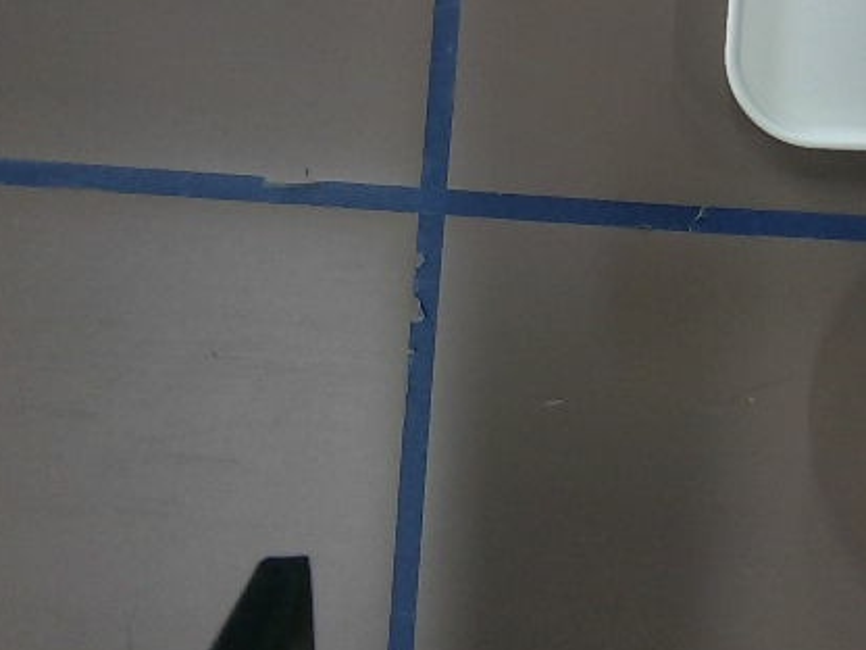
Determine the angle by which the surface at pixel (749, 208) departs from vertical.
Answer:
90 deg
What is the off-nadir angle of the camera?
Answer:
10 deg
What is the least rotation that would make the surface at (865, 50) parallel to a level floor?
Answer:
1 deg
